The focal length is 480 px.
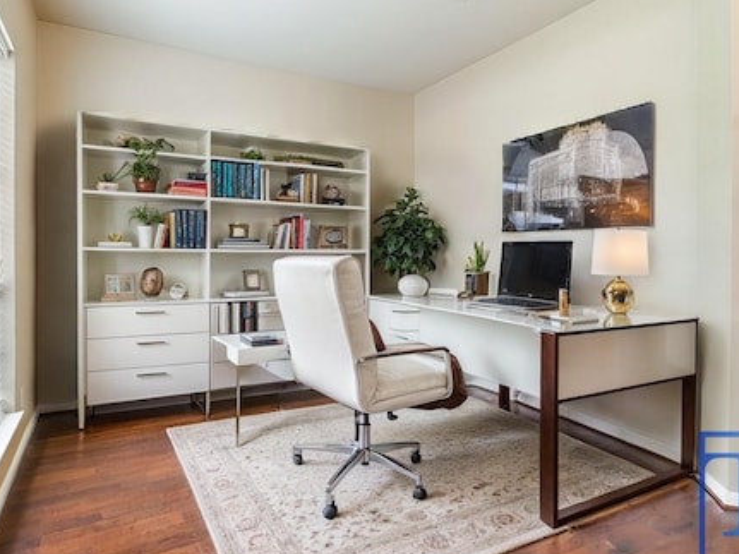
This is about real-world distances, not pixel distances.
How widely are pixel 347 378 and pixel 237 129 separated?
2323 mm

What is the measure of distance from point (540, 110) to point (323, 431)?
2.50 meters

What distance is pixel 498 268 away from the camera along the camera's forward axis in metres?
3.59

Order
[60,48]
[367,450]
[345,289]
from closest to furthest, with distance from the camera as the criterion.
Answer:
[345,289], [367,450], [60,48]

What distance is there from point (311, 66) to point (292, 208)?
1.14m

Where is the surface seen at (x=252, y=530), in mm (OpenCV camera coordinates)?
(-456, 974, 1874)

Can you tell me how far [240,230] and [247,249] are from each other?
0.18 metres

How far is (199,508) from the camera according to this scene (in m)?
2.03

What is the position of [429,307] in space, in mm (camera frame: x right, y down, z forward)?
(354, 183, 2978)

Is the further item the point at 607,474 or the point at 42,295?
the point at 42,295

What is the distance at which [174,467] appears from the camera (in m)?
2.40

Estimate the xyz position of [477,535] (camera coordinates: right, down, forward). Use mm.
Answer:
(398, 971, 1892)

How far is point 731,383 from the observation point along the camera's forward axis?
2.21 m

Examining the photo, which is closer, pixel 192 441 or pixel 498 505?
pixel 498 505

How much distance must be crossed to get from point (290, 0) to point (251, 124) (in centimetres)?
112

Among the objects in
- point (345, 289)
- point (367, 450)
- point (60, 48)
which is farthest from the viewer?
point (60, 48)

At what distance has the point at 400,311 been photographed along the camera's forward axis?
11.3 feet

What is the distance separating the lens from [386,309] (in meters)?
3.54

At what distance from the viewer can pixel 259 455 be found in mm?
2554

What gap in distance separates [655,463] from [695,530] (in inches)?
23.6

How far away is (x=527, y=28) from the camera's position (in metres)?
3.21

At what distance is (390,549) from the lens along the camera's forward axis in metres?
1.78

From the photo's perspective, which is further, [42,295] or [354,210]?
[354,210]
